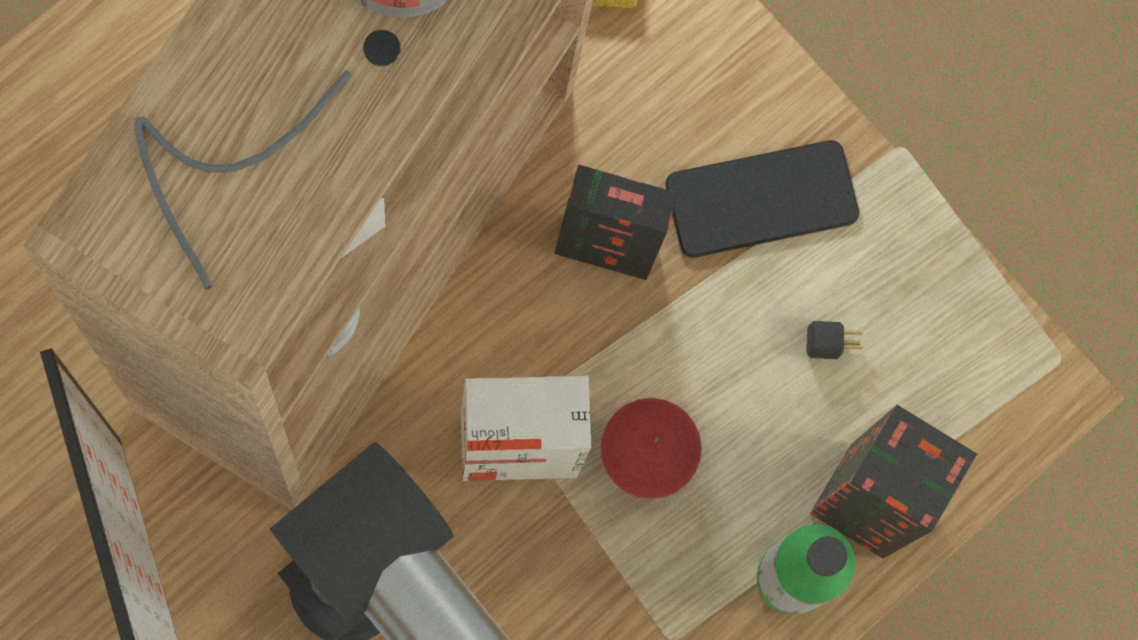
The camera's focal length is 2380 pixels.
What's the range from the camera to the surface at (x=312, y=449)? The distance from the camera to the surface at (x=312, y=449) is 1.99 m.
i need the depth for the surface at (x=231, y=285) The distance between the lens and the surface at (x=231, y=285) is 1.43 m.
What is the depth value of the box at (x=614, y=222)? The distance between the lens and the box at (x=614, y=222) is 1.91 m.
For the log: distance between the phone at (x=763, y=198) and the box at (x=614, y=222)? The distance of the phone at (x=763, y=198) from the box at (x=614, y=222) is about 0.21 m.
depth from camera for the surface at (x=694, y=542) The surface at (x=694, y=542) is at a depth of 2.01 m.
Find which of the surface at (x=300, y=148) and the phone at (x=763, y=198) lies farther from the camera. Looking at the surface at (x=300, y=148) and the phone at (x=763, y=198), the one further back is the phone at (x=763, y=198).
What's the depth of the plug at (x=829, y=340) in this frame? From where the picture was taken, the plug at (x=829, y=340) is about 2.03 m away.
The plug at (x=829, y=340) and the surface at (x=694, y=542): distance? The plug at (x=829, y=340) and the surface at (x=694, y=542) sit about 0.21 m from each other.
